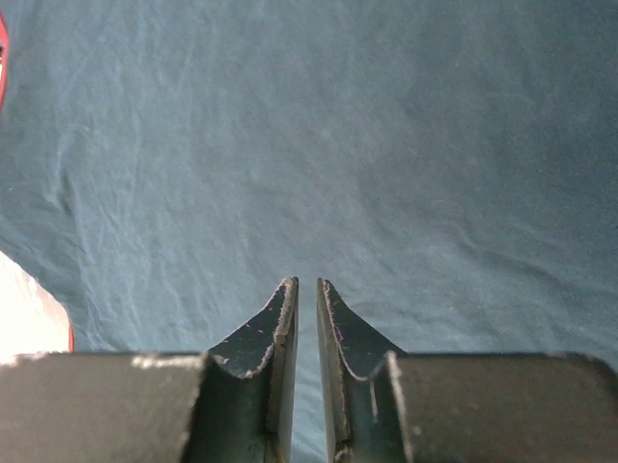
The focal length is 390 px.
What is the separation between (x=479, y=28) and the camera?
0.152 m

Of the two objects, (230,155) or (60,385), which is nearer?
(60,385)

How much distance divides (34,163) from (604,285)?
0.494 m

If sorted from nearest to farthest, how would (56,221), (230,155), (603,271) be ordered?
1. (603,271)
2. (230,155)
3. (56,221)

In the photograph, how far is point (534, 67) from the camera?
0.146 metres

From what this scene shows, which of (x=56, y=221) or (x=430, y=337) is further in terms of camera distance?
(x=56, y=221)

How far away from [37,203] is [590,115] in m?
0.486

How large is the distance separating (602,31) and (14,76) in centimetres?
47.9

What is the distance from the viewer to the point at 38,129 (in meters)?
0.395

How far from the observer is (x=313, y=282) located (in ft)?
0.805

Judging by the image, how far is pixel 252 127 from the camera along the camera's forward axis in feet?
0.769

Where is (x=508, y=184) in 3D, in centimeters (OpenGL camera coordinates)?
(8.5, 2.0, -16.4)

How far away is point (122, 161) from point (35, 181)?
6.46 inches

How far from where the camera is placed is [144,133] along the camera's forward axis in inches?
11.69

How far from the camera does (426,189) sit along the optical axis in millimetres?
185

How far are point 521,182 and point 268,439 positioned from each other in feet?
0.477

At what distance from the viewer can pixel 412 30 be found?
16.6 centimetres

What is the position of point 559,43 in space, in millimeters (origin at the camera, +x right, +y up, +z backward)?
(91, 68, -140)

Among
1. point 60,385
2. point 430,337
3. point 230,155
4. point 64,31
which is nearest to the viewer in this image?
point 60,385

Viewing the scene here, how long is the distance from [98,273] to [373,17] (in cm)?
38.2

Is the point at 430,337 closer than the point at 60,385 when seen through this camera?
No

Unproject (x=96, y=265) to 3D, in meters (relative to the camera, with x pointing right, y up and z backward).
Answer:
(-0.229, -0.036, -0.416)

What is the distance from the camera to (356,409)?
0.051m
